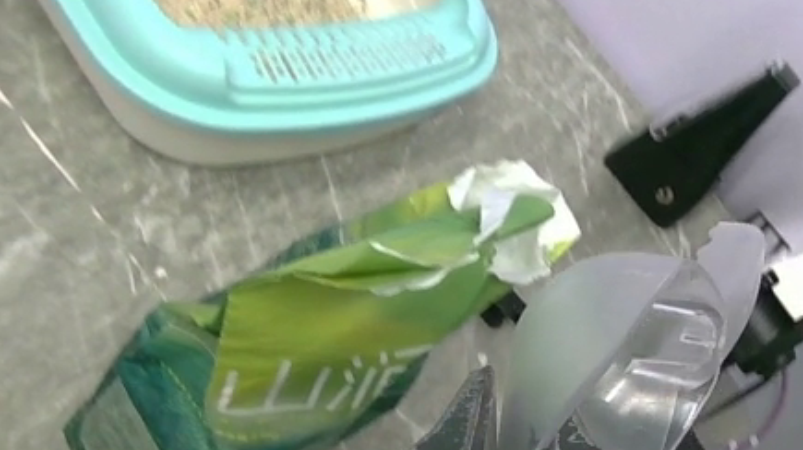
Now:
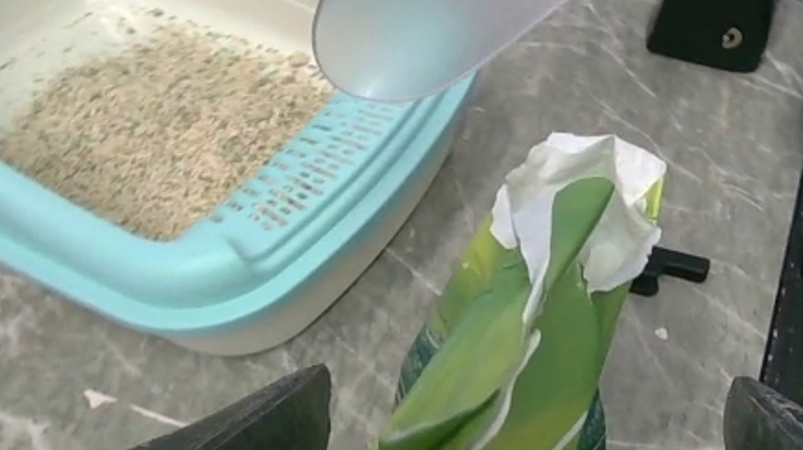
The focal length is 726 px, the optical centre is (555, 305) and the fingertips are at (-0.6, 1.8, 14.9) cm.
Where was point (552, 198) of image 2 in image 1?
[513, 194]
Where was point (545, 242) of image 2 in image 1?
[500, 214]
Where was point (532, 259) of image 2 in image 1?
[487, 217]
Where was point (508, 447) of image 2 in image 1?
[375, 326]
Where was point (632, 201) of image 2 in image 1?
[542, 242]
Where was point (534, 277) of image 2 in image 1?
[485, 227]
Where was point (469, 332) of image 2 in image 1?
[416, 234]
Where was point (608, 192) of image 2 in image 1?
[545, 218]
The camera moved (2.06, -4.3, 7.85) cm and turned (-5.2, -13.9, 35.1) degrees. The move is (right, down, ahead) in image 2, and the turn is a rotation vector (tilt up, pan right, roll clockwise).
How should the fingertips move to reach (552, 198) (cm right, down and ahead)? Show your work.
Match in image 1: (513, 194)
Lens distortion: small
With the camera's turn undone = (513, 194) rotated by (5.2, 13.9, -35.1) degrees = (602, 121)
Shift in y = 121 - 198 = -77 px
Pixels from centre = 121 - 305 = -184 px
Depth = (focal length * move down - pixels from centre * move ahead) / shift = (726 * (-4.3) - (-184) * 7.85) / (-77) = (-3121.8 - (-1444.4)) / (-77) = -1677.4 / (-77) = 21.8 cm
Right of the camera = (x - centre x) * depth / focal length = (552 - 555) * 21.8 / 726 = -0.1 cm
Down from the camera = (y - centre y) * depth / focal length = (198 - 305) * 21.8 / 726 = -3.2 cm
Offset = (right, down, depth) - fingertips = (-0.1, -3.2, 21.8) - (-0.6, 1.8, 14.9) = (0.5, -5.0, 6.9) cm
Between the fingers? no
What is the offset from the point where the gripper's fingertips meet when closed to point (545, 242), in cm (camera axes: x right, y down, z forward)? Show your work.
Match in image 1: (500, 214)
Lens distortion: small
With the camera's turn undone = (500, 214) rotated by (5.2, 13.9, -35.1) degrees = (604, 146)
Shift in y = 146 - 242 = -96 px
Pixels from centre = 146 - 305 = -159 px
Depth = (focal length * move down - pixels from centre * move ahead) / shift = (726 * (-4.3) - (-159) * 7.85) / (-96) = (-3121.8 - (-1248.15)) / (-96) = -1873.65 / (-96) = 19.5 cm
Right of the camera = (x - centre x) * depth / focal length = (545 - 555) * 19.5 / 726 = -0.3 cm
Down from the camera = (y - centre y) * depth / focal length = (242 - 305) * 19.5 / 726 = -1.7 cm
Offset = (right, down, depth) - fingertips = (-0.3, -1.7, 19.5) - (-0.6, 1.8, 14.9) = (0.3, -3.5, 4.6) cm
Between the fingers? no
